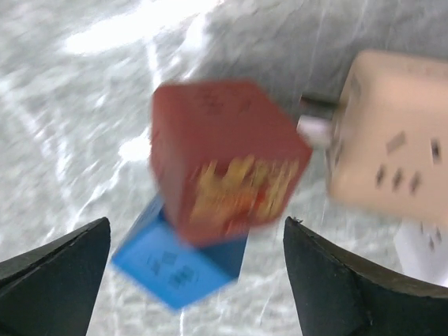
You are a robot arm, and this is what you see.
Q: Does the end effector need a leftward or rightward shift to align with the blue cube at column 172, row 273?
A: From the hand's current position, the blue cube at column 172, row 273 is to the left.
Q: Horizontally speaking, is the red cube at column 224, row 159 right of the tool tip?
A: Yep
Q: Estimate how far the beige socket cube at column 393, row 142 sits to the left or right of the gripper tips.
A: I need to move sideways to line up with the beige socket cube at column 393, row 142, and the move is 7.3 centimetres right.
